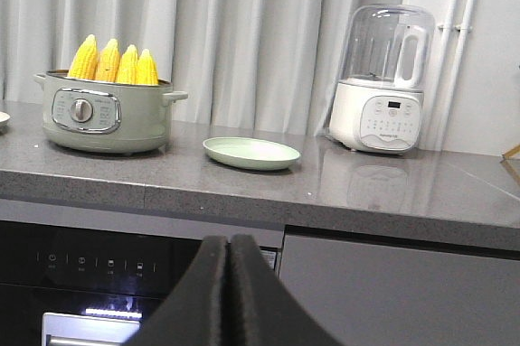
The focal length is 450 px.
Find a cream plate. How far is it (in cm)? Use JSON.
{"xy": [253, 148], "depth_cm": 97.3}
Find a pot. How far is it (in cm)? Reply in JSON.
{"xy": [90, 116], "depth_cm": 77.1}
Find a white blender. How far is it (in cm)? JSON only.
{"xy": [378, 102], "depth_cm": 108.5}
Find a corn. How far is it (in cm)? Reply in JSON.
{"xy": [82, 69], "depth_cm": 89.8}
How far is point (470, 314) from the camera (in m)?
0.751
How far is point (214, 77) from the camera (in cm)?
128.7
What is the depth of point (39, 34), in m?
1.262
